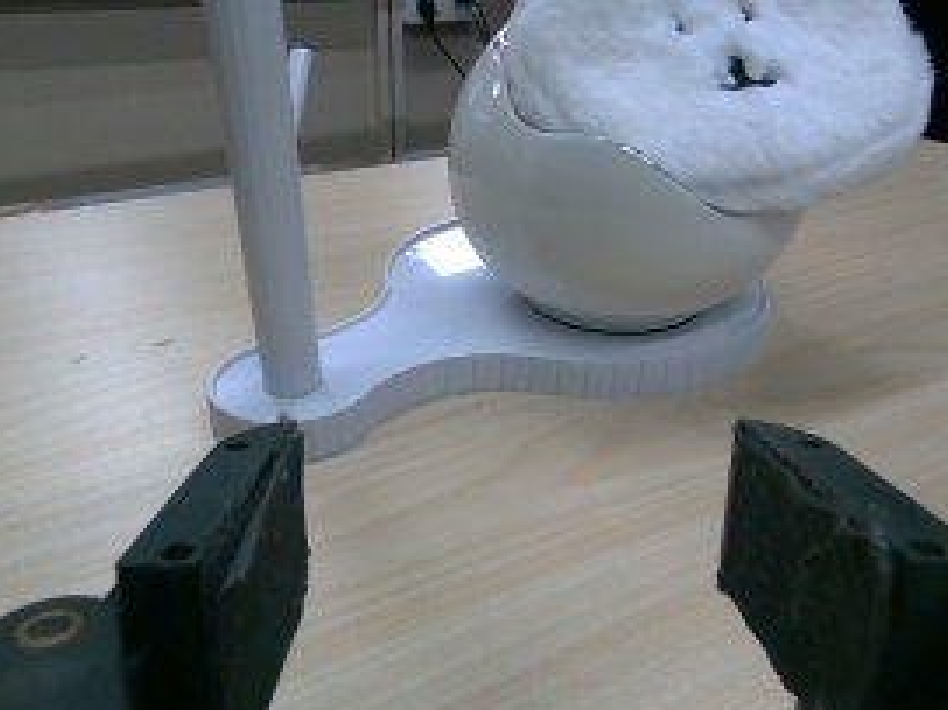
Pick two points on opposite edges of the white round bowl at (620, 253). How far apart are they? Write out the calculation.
Real size ≈ 11.6 cm
Opposite edges: (451, 131), (728, 295)
Size in the image = sqrt((728 - 451)^2 + (295 - 131)^2) = 322 px
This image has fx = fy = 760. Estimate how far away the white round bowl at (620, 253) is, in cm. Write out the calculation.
Depth = focal length * real size / size in the image = 760 * 11.6 / 322 = 27.4 cm
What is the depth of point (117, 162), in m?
1.505
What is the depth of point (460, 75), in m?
1.693
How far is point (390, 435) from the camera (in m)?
0.259
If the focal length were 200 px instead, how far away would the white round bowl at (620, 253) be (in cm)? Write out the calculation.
Depth = focal length * real size / size in the image = 200 * 11.6 / 322 = 7.2 cm
